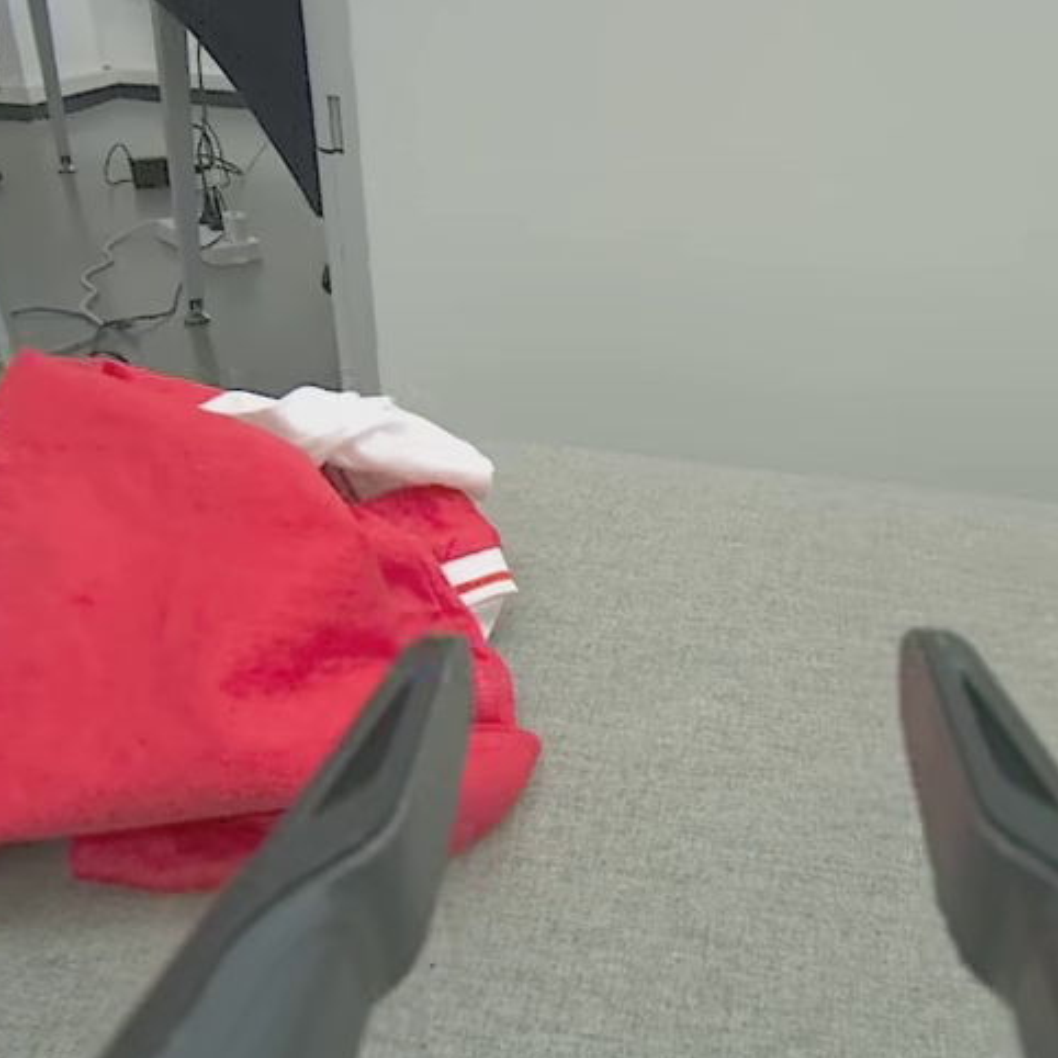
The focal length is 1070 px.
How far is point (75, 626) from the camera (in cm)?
25.1
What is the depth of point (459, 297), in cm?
71.2
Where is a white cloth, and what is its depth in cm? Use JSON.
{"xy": [363, 435], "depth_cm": 32.2}
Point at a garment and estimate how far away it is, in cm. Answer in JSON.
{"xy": [159, 611], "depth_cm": 25.2}
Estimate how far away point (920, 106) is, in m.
0.59
